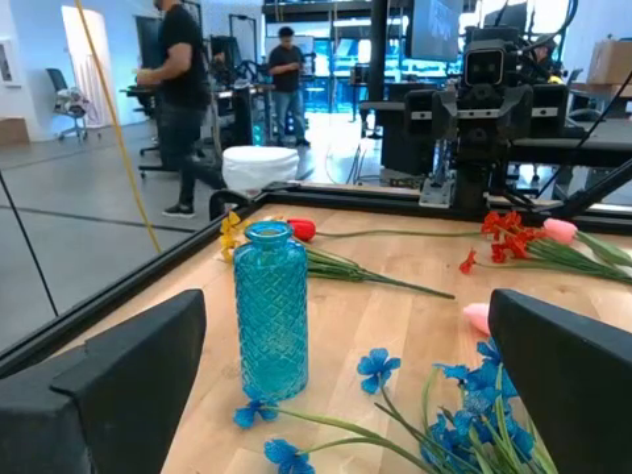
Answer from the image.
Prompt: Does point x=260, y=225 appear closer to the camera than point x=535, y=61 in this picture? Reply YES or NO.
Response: YES.

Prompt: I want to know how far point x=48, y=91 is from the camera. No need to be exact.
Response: 5549 mm.

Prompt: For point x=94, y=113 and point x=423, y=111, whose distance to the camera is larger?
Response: Point x=94, y=113.

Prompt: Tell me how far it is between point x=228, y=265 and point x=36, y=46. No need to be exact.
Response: 6431 mm.

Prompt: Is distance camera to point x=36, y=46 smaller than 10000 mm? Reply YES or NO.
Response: YES.

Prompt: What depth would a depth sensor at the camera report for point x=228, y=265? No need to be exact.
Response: 571 mm.

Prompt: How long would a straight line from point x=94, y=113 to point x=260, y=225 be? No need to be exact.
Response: 6561 mm.

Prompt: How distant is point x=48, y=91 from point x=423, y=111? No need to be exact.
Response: 6441 mm.

